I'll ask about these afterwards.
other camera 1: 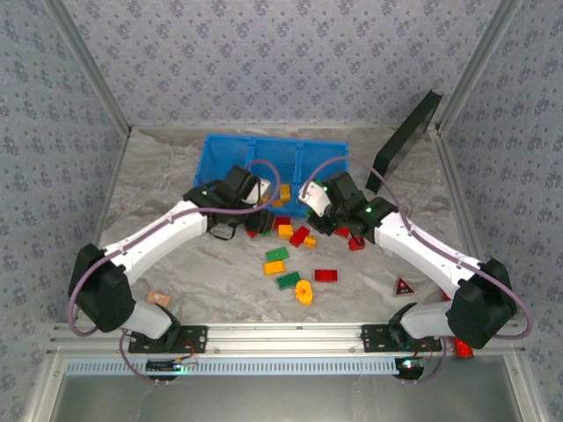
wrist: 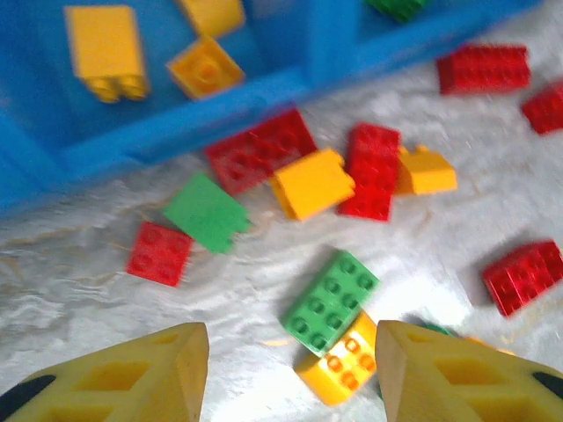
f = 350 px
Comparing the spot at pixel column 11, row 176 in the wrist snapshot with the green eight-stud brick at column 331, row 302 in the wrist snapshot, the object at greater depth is the green eight-stud brick at column 331, row 302 in the wrist snapshot.
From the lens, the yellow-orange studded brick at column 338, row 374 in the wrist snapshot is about 0.22 m away.
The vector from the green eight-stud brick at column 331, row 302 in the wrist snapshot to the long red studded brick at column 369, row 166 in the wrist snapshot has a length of 0.09 m.
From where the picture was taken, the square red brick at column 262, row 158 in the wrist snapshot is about 0.22 m away.
